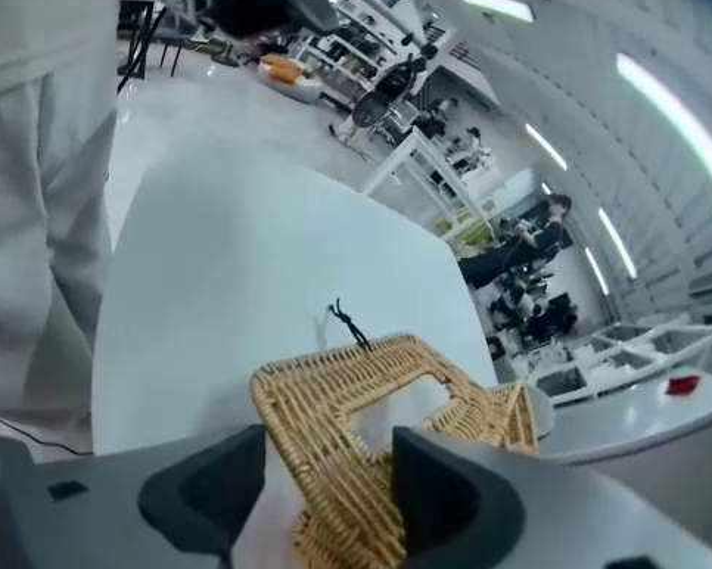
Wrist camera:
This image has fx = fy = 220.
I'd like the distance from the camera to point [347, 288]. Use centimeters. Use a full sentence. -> The depth at point [347, 288] is 24.1 centimetres.
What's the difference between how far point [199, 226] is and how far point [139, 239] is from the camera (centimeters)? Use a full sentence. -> The depth of point [199, 226] minus the depth of point [139, 239] comes out to 3.9 centimetres.
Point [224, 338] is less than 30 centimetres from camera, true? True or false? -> True
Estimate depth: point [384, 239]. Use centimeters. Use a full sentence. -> The estimated depth of point [384, 239] from the camera is 34.7 centimetres.
